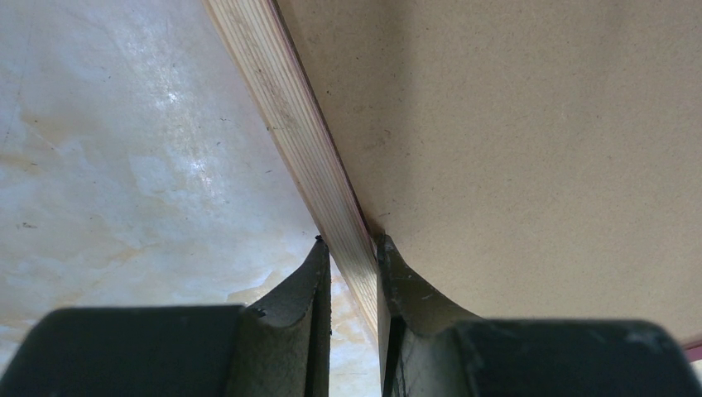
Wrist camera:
Of the brown backing board at (538, 150) and the spot at pixel (294, 75), the one in front from the camera's view is the spot at pixel (294, 75).
Of the spot at pixel (522, 38) and the spot at pixel (337, 253), the one in front from the camera's view is the spot at pixel (522, 38).
Of the table at (124, 165) and the spot at pixel (523, 302), the one in front from the camera's view is the table at (124, 165).
The range from the camera to the spot at pixel (388, 34) is 11.3 centimetres.
Relative to the camera, the spot at pixel (276, 66) sits at a depth of 10.7 centimetres.
The range from the camera to the spot at pixel (456, 20) is 11.4 centimetres.
The straight-line distance between the table at (124, 165) and the brown backing board at (538, 150) is 15.9 centimetres.
